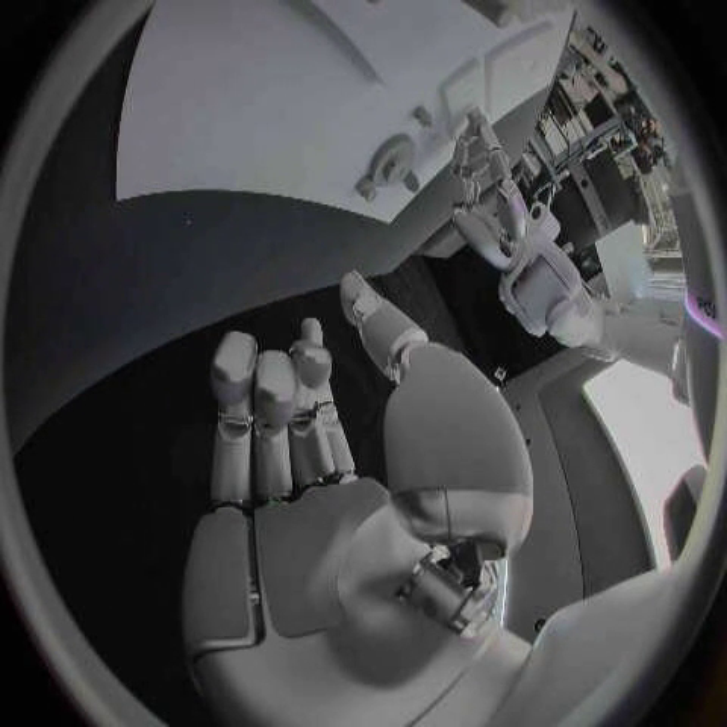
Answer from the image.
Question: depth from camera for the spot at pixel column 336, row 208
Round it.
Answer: I'd estimate 23 centimetres.

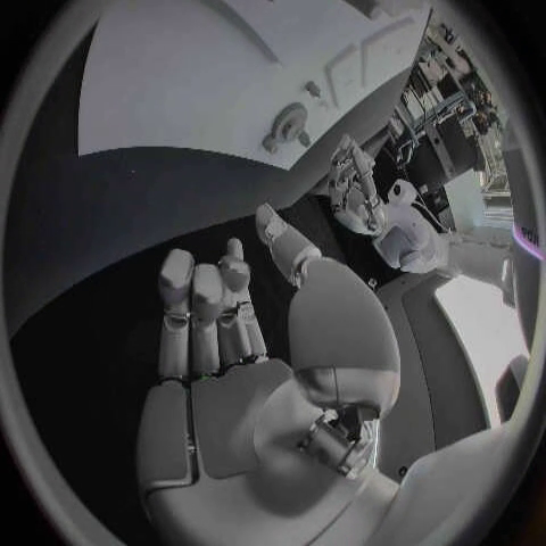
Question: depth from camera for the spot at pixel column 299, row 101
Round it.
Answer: I'd estimate 16 centimetres.

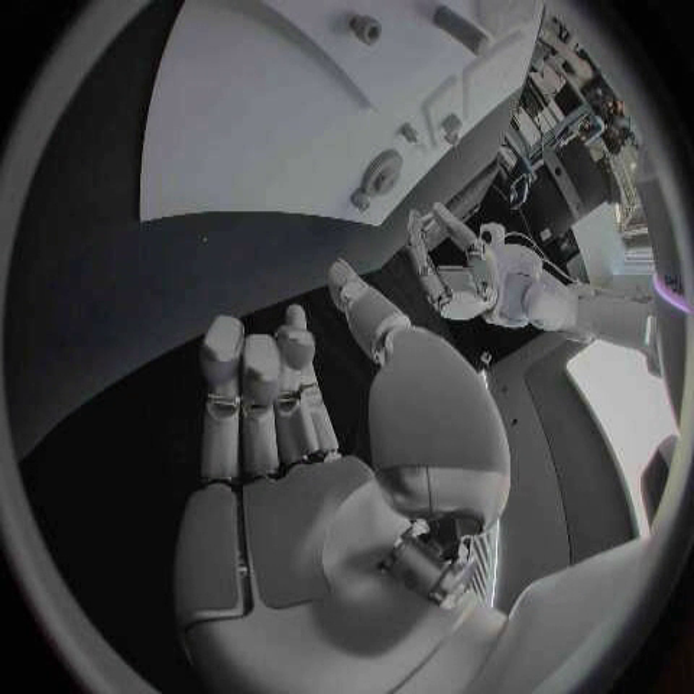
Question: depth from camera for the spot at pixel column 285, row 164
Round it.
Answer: I'd estimate 12 centimetres.

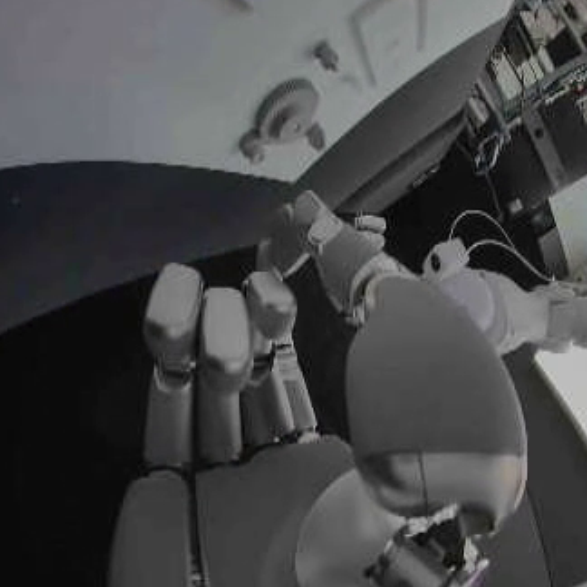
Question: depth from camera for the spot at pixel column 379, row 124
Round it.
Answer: I'd estimate 35 centimetres.

